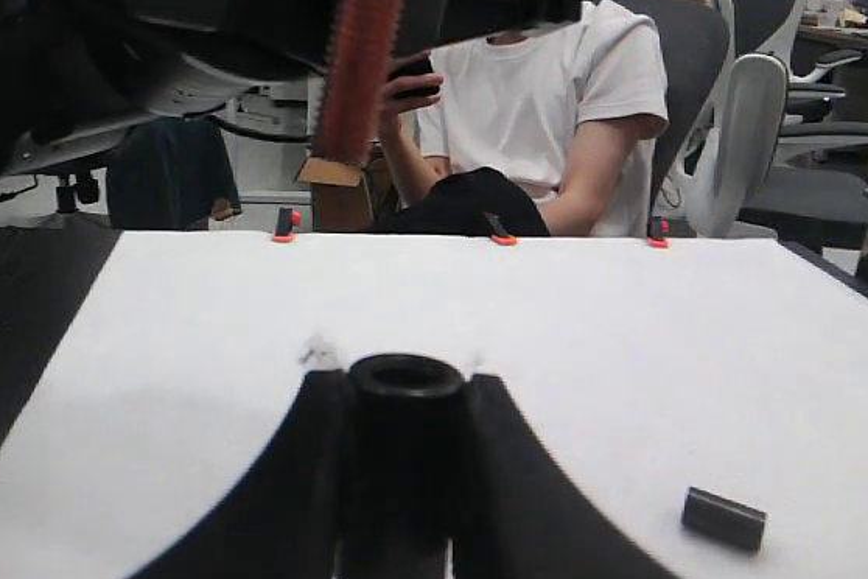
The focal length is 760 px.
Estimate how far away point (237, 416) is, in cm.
39.9
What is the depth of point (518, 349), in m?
0.488
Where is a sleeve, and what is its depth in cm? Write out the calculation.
Location: (624, 83)
Opposite edges: (622, 17), (622, 115)
Size in pixels = 115 - 17 = 98 px
Real size ~ 12.7 cm
Distance = focal length * real size / size in pixels = 760 * 12.7 / 98 = 98.5 cm
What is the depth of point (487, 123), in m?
1.030
